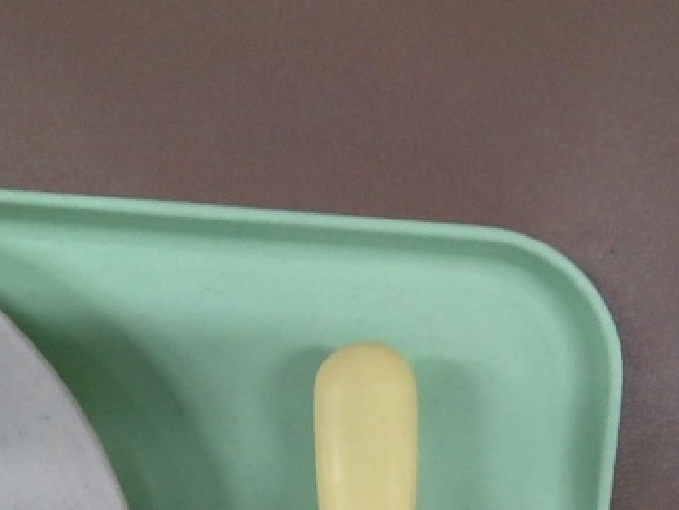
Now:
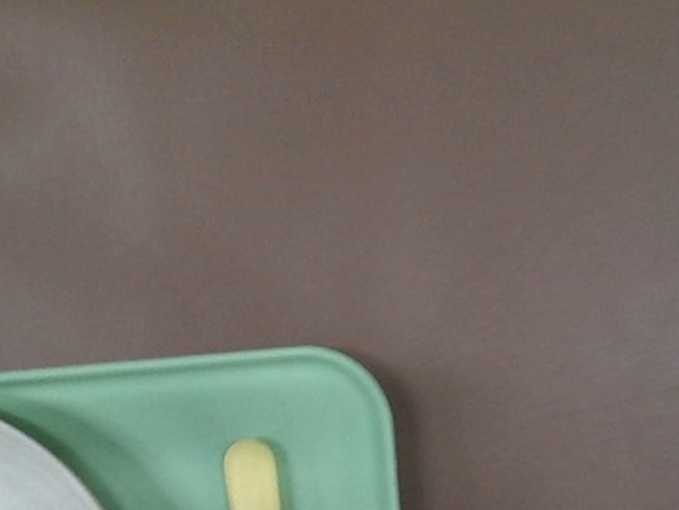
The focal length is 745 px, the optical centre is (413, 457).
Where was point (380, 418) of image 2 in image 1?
[602, 369]
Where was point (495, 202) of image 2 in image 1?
out of view
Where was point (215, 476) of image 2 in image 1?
[301, 424]
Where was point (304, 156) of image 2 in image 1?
out of view
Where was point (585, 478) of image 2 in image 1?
out of view
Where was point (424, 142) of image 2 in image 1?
out of view
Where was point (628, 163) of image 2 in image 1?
out of view
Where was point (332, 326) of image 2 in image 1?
[540, 208]
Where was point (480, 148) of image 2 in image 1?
out of view
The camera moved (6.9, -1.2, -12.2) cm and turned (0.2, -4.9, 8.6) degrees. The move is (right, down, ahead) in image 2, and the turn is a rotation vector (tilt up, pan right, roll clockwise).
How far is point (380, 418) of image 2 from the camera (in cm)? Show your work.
In image 1: (602, 369)
Lens distortion: small
Without the rotation = (602, 369) rotated by (-0.2, 4.9, -8.6) degrees = (655, 337)
Disparity in x = 655 - 380 = 275 px
Pixels from centre = 655 - 413 = 242 px
Depth = (focal length × move right - pixels from centre × move ahead) / disparity = (745 × 6.9 - 242 × (-12.2)) / 275 = (5140.5 - (-2952.4)) / 275 = 8092.9 / 275 = 29.4 cm
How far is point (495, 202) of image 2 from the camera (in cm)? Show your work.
In image 1: out of view, so can't triangulate
Estimated depth ≈ 28.9 cm
